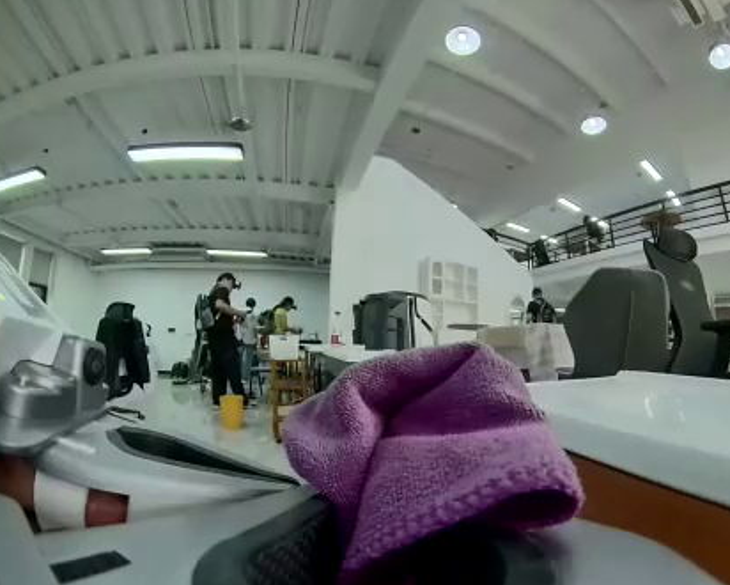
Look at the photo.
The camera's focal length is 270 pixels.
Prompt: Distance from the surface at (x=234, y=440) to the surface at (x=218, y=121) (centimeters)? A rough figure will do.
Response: 300 cm.

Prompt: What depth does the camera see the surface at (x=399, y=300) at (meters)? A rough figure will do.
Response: 2.66 m.

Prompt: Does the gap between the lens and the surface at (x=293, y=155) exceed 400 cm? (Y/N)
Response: N.

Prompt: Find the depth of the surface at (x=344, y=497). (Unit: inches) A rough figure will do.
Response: 3 in.

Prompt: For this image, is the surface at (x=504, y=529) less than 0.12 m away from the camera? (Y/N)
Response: Y.

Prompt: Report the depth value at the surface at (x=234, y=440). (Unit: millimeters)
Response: 1914 mm.

